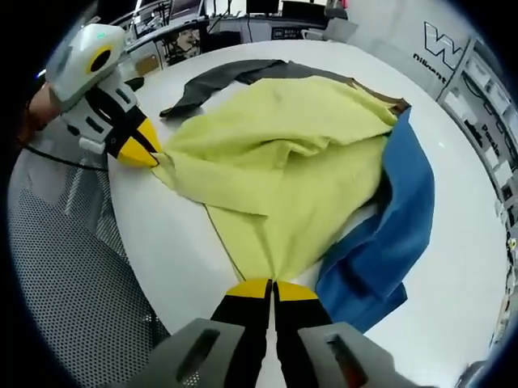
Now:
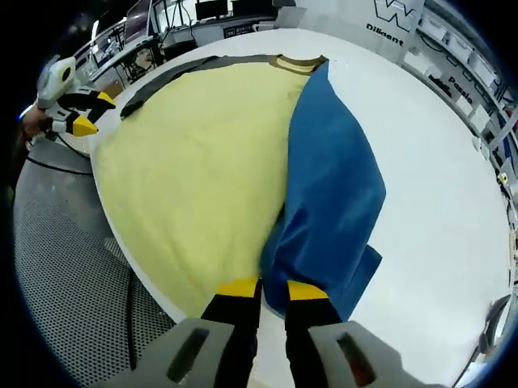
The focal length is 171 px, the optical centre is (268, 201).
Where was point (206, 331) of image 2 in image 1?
on the gripper
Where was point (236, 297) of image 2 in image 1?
on the gripper
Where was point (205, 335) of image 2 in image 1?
on the gripper
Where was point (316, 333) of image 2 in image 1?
on the gripper
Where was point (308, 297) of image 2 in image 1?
on the gripper
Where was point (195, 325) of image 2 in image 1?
on the gripper
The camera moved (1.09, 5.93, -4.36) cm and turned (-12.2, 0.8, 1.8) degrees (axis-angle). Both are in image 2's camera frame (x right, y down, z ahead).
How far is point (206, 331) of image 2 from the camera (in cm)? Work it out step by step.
Same point in image 1: it moves with the camera, so can't triangulate
Depth ≈ 5.0 cm
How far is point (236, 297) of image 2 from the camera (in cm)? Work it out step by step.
Same point in image 1: it moves with the camera, so can't triangulate
Depth ≈ 8.1 cm
